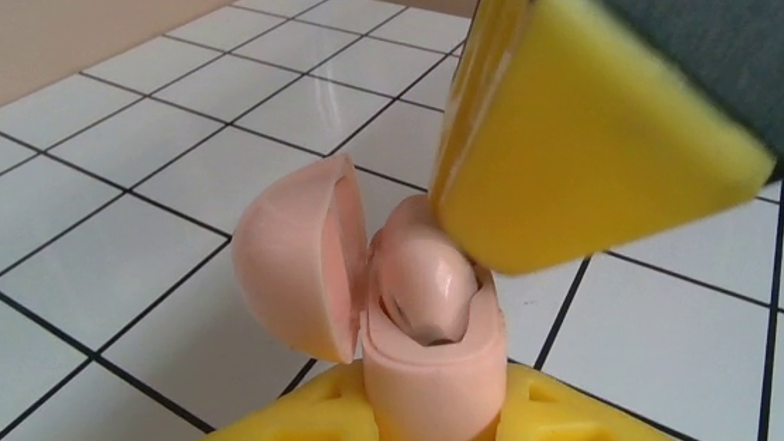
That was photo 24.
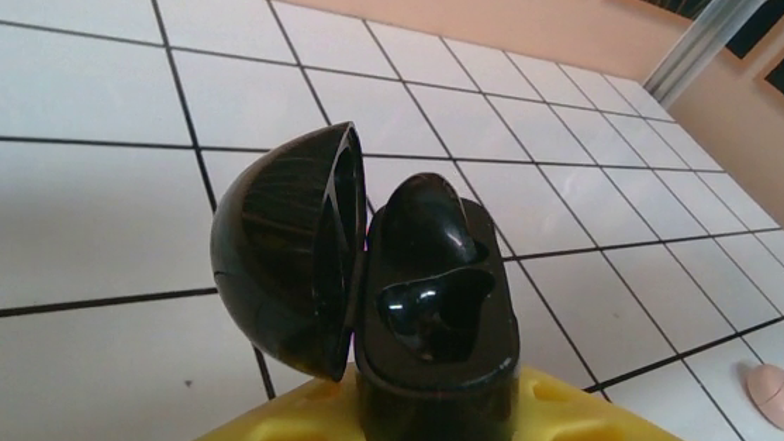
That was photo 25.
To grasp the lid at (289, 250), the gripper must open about 20 mm.
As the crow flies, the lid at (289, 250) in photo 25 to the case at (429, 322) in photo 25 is 20 mm.
